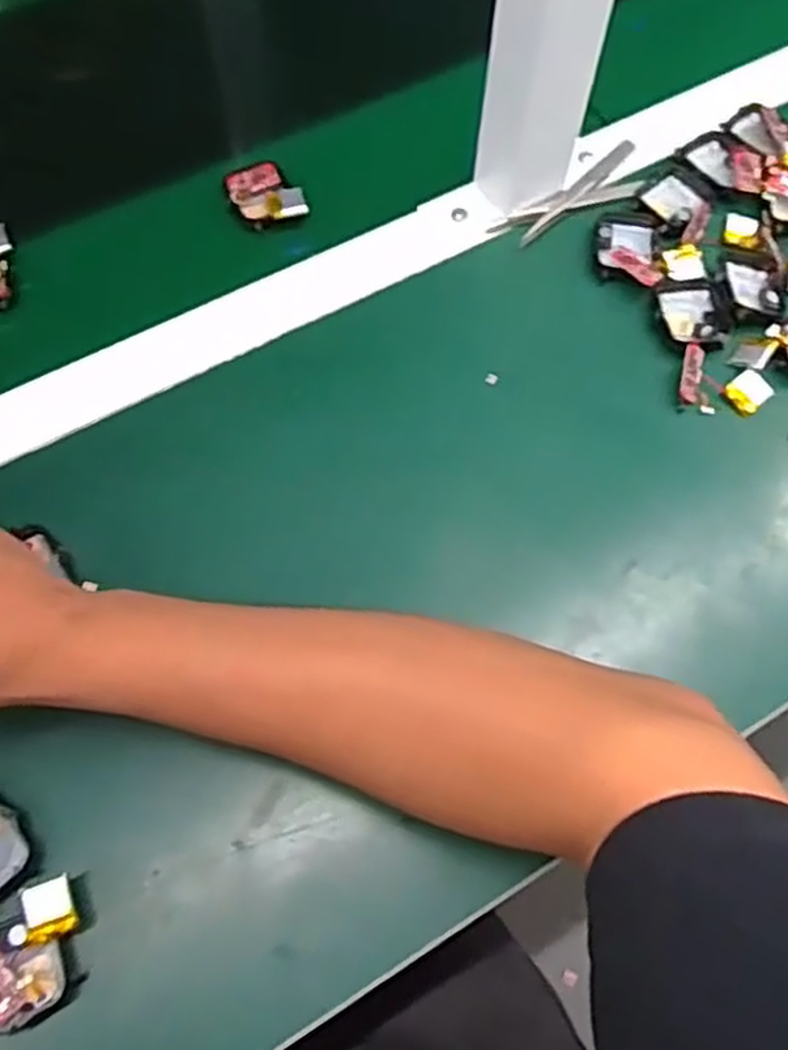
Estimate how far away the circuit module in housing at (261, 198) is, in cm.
50.2
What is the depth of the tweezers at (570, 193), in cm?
50.5
